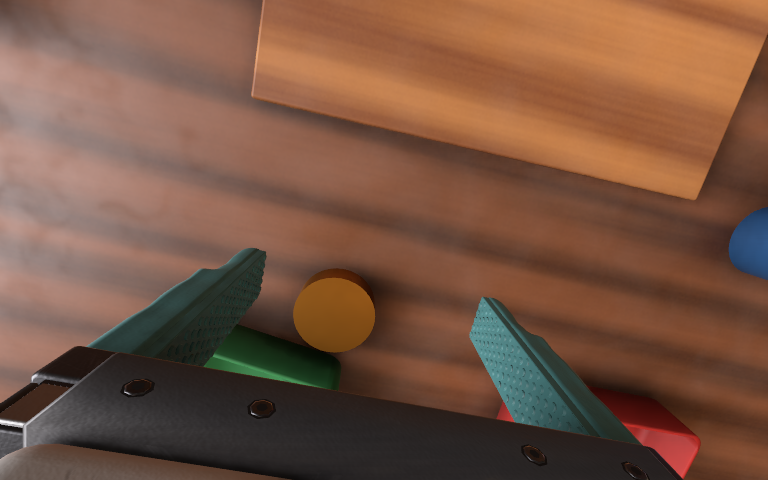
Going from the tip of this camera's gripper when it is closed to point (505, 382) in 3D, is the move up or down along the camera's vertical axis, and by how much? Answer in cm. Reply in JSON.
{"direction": "down", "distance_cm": 2.8}

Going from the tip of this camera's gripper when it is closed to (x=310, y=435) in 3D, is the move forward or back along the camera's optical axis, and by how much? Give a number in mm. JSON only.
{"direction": "back", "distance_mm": 125}

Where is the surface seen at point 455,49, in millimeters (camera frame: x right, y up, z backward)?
(40, 106, -199)

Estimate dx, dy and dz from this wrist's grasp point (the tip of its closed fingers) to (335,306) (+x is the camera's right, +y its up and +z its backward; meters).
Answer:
(-0.025, -0.014, -0.043)

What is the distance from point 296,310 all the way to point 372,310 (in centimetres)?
4.8

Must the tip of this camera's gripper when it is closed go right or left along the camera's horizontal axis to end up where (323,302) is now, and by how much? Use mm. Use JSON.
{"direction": "left", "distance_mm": 32}

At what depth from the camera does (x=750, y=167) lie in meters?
0.231

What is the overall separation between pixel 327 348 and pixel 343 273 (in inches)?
1.99

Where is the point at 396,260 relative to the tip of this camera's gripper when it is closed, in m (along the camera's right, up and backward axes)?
(0.015, 0.015, -0.056)

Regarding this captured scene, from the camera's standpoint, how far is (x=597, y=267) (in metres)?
0.245

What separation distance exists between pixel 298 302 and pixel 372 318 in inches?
1.89

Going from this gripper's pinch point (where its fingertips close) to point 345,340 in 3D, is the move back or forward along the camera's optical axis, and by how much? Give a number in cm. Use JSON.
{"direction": "forward", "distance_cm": 4.9}

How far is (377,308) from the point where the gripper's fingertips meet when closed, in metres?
0.067

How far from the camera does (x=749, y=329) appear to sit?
0.261 metres

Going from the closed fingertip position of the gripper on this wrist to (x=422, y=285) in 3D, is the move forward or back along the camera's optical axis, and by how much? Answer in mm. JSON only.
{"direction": "forward", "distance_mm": 61}

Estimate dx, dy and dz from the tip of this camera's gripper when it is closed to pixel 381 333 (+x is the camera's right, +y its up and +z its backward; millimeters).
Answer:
(4, -37, -69)

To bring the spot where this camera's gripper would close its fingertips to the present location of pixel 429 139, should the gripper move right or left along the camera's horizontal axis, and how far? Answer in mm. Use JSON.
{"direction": "right", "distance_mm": 33}

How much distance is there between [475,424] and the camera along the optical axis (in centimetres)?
7.1

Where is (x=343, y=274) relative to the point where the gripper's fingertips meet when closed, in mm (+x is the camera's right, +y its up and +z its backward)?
(-20, 6, -46)

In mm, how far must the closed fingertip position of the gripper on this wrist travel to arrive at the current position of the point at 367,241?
59
